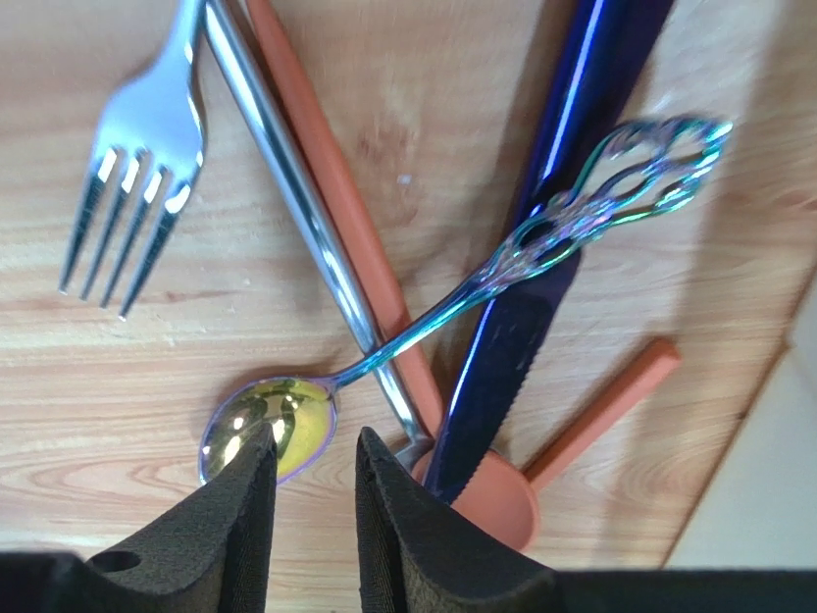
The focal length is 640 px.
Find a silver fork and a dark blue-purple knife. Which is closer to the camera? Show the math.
Silver fork: pixel (150, 133), depth: about 13.9 cm
Dark blue-purple knife: pixel (612, 32), depth: about 11.3 cm
Compare the depths: 11.3 < 13.9
Closer to the camera: dark blue-purple knife
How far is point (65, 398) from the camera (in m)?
0.209
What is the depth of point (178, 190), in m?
0.149
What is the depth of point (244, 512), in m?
0.092
